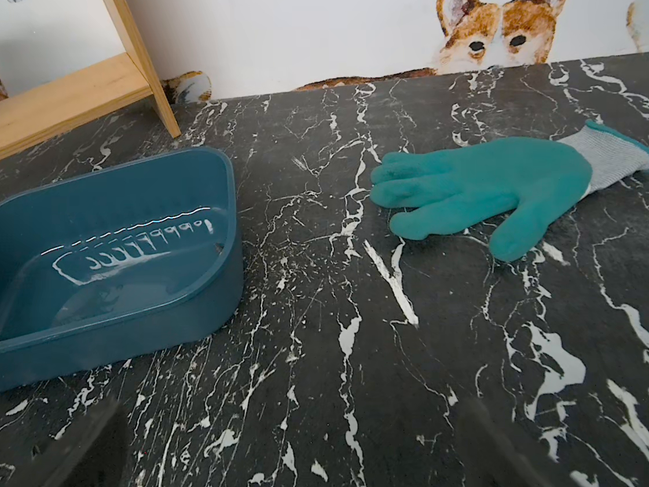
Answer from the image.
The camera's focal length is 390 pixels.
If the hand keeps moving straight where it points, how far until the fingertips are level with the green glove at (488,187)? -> about 22.9cm
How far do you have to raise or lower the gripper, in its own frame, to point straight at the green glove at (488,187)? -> down: 5.0cm
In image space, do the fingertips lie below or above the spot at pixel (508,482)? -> above
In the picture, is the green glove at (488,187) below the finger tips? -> no
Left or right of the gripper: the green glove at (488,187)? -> right
